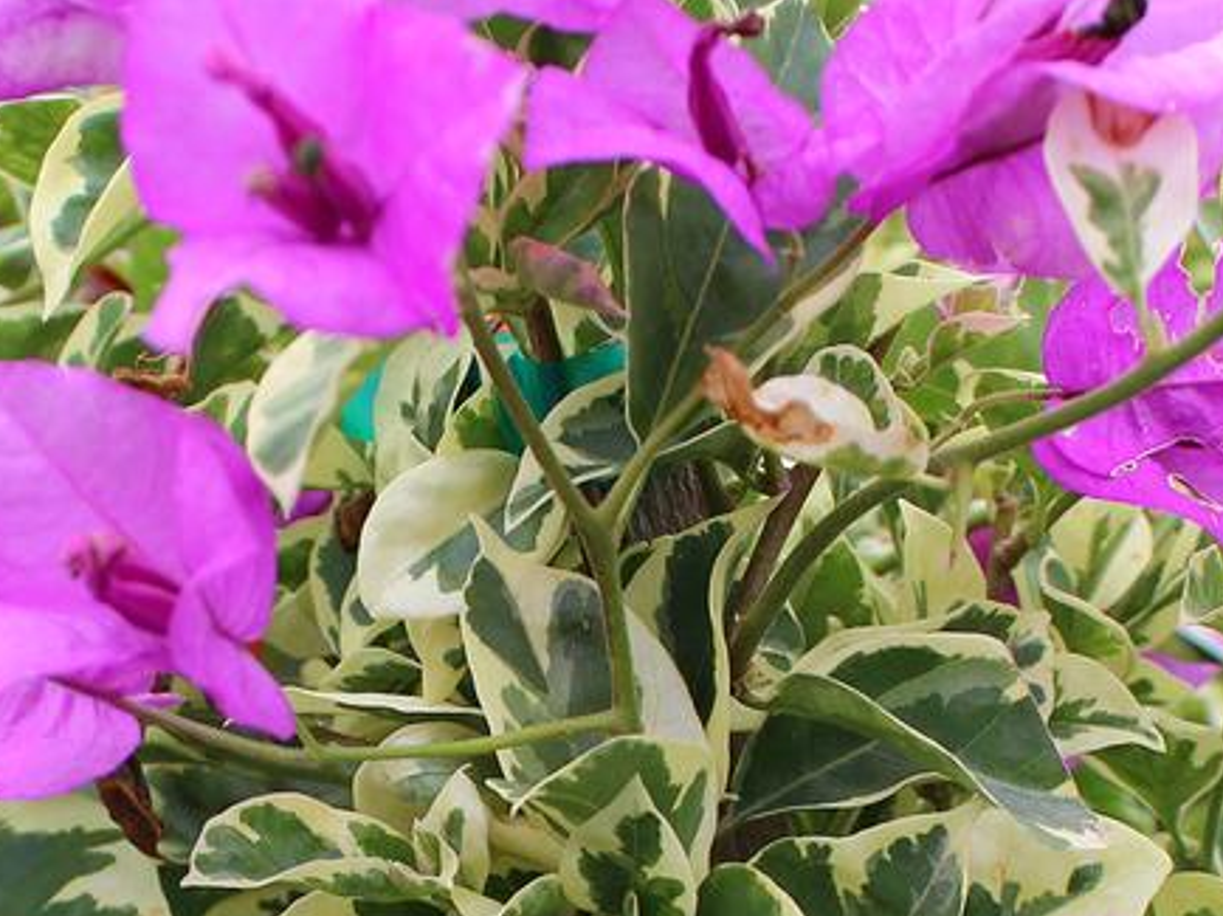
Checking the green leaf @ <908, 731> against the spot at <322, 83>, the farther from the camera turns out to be the green leaf @ <908, 731>.
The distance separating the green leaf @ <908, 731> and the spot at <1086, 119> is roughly 9.5 centimeters.
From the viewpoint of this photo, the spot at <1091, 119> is 41.0 centimeters away.
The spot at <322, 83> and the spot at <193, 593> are 6.8 centimeters apart.
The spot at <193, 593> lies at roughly 41.6 centimeters from the camera.
